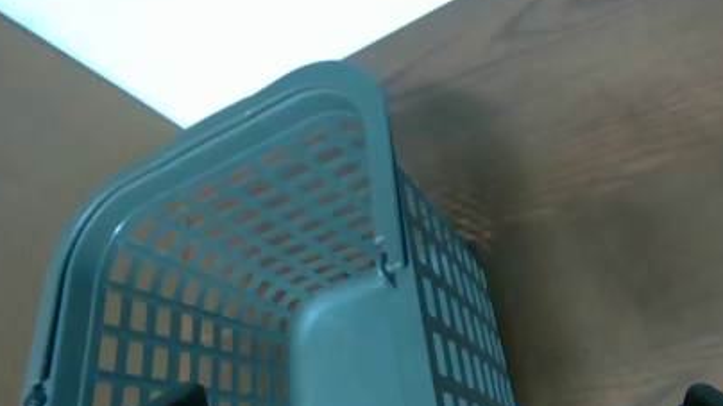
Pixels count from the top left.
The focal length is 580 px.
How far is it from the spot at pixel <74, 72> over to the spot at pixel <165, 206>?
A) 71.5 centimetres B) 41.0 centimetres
B

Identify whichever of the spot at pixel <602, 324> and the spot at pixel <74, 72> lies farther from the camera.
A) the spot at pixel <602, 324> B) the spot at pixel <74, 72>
B

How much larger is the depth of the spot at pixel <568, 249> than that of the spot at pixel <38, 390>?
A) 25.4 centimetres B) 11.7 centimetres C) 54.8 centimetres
B

